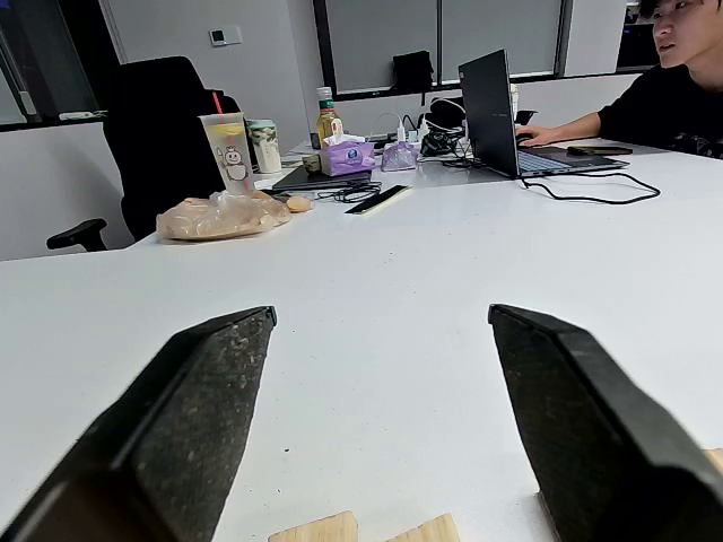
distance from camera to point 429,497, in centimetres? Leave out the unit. 16.8
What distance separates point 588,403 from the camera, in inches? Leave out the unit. 2.2
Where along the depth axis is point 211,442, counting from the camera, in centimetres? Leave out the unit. 6.7
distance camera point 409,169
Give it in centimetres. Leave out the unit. 100.8
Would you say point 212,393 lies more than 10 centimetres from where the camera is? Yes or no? No.
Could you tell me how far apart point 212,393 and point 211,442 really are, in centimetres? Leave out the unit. 0.9
